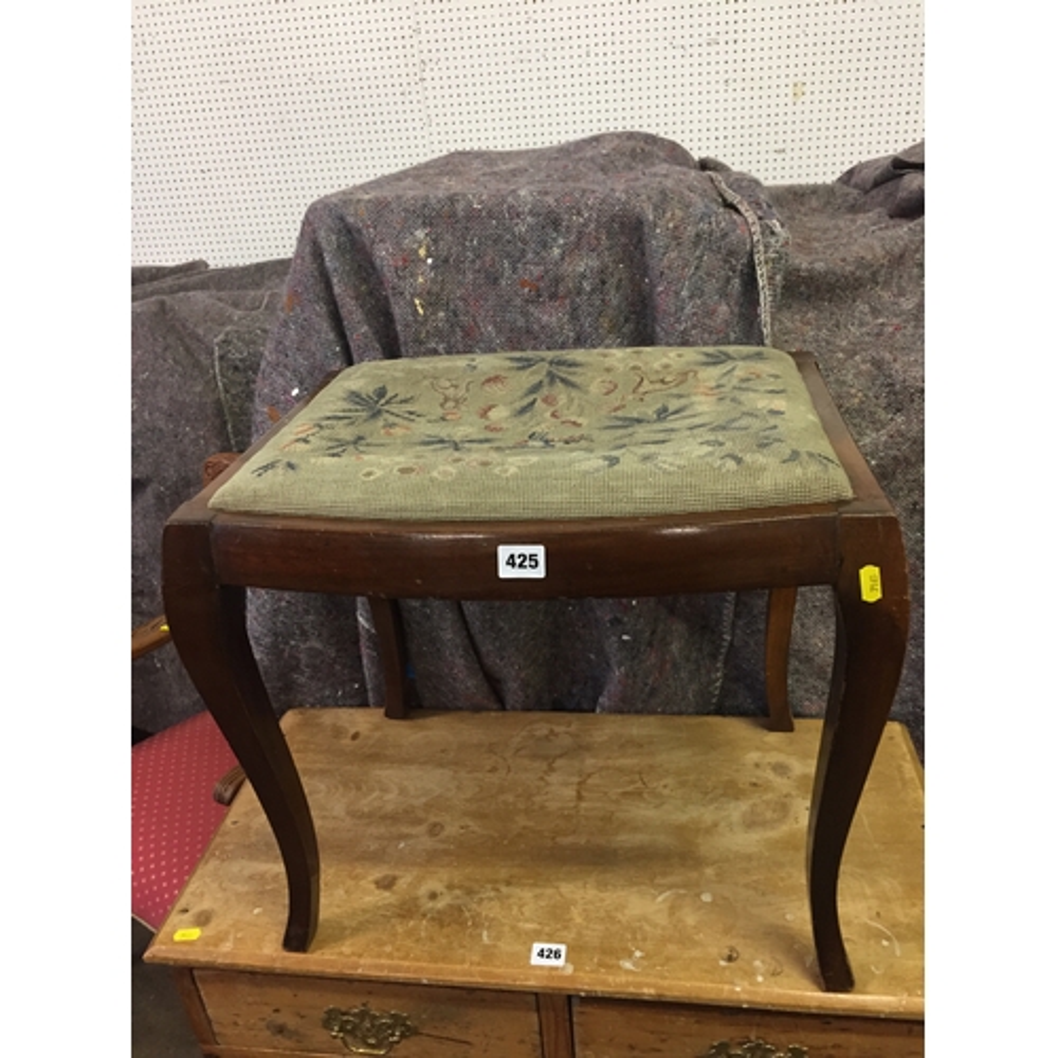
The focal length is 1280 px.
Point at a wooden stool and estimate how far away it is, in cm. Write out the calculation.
Position in the image: (551, 532)
Endpoints: (163, 544), (900, 538)
Span in the image = √((900 - 163)² + (544 - 538)²) = 737 px
True span ≈ 53.9 cm
Depth = focal length · true span / span in the image = 1280 · 53.9 / 737 = 93.6 cm
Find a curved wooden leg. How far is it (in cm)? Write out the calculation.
Position in the image: (855, 720)
Endpoints: (826, 987), (881, 521)
Span in the image = √((881 - 826)² + (987 - 521)²) = 469 px
True span ≈ 34.0 cm
Depth = focal length · true span / span in the image = 1280 · 34.0 / 469 = 92.8 cm
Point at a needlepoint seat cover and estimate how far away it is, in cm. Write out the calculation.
Position in the image: (546, 436)
Endpoints: (210, 500), (819, 424)
Span in the image = √((819 - 210)² + (500 - 424)²) = 614 px
True span ≈ 47.2 cm
Depth = focal length · true span / span in the image = 1280 · 47.2 / 614 = 98.4 cm
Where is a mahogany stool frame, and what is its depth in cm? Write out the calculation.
Position in the image: (570, 570)
Endpoints: (170, 627), (906, 627)
Span in the image = 906 - 170 = 736 px
True span ≈ 52.8 cm
Depth = focal length · true span / span in the image = 1280 · 52.8 / 736 = 91.8 cm
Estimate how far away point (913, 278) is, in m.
1.350
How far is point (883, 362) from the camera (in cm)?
132.2
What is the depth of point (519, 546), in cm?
89.3
